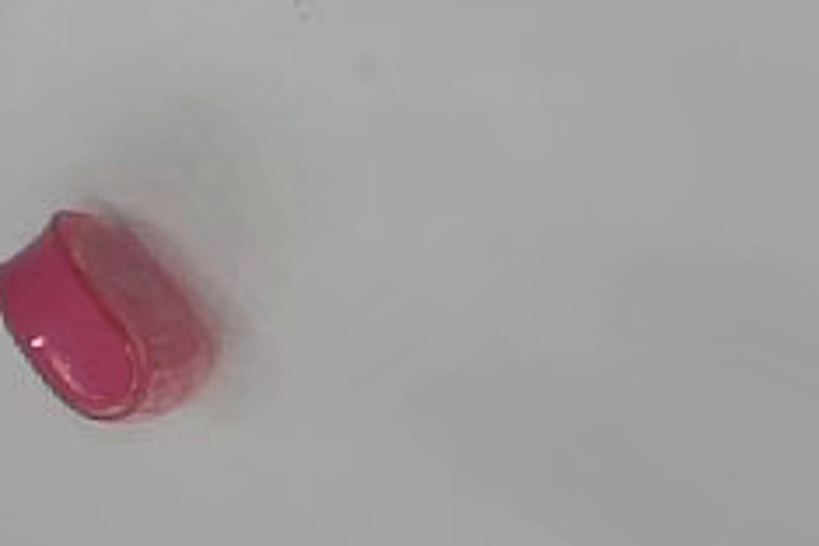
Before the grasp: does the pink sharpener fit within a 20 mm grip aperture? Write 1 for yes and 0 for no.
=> 0
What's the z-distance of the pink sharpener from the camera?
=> 298 mm
